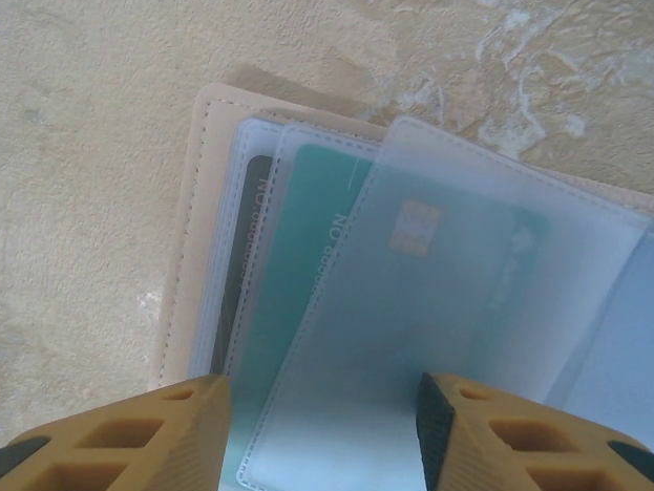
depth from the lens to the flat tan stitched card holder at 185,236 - 4.2 inches
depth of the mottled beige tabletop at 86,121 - 4.1 inches
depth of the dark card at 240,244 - 3.6 inches
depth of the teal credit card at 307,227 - 3.5 inches
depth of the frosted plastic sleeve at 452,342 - 3.6 inches
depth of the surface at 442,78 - 3.5 inches
